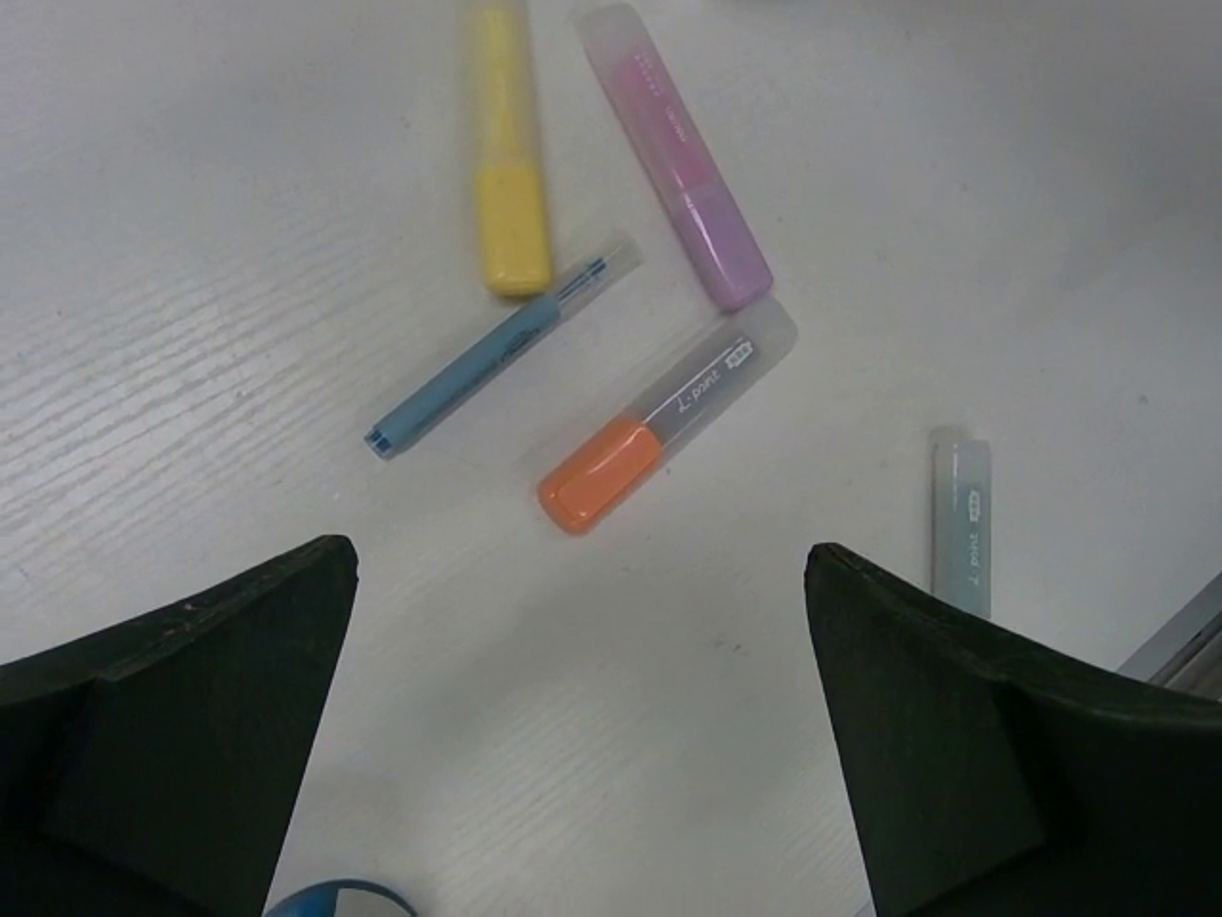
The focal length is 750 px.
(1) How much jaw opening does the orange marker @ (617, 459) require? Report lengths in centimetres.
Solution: ~2.4 centimetres
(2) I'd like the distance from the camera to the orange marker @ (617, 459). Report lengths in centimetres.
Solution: ~26.0 centimetres
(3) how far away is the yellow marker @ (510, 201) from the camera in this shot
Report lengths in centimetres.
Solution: ~25.3 centimetres
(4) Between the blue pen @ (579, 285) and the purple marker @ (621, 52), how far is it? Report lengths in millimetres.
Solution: ~92 millimetres
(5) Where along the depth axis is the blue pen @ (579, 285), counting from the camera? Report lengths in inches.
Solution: ~10.7 inches
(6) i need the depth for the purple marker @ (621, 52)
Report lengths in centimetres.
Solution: ~28.0 centimetres
